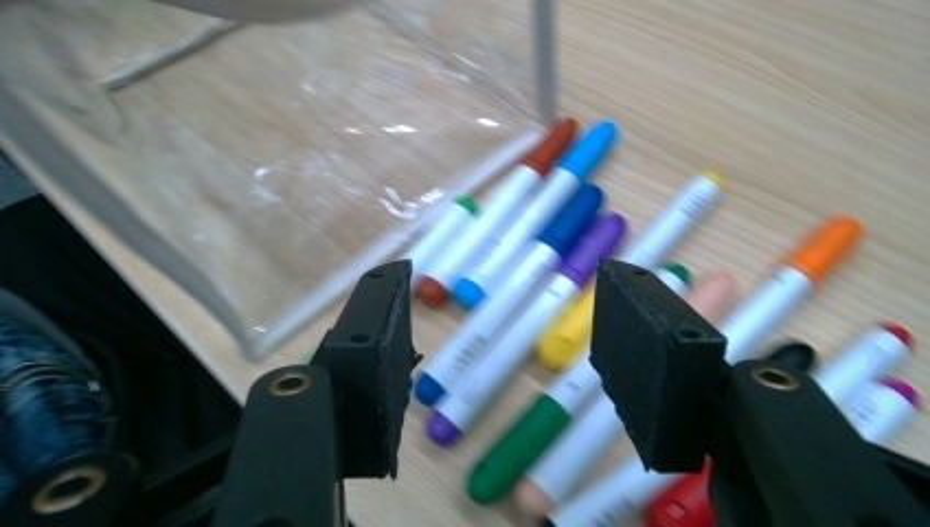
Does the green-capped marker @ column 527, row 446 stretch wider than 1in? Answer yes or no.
No
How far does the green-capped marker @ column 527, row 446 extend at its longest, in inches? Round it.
2in
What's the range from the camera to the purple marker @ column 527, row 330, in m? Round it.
0.20m
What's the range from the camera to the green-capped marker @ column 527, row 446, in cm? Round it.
18cm
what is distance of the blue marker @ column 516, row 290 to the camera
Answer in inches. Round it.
8in
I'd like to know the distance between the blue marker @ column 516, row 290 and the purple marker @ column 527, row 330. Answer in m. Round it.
0.02m
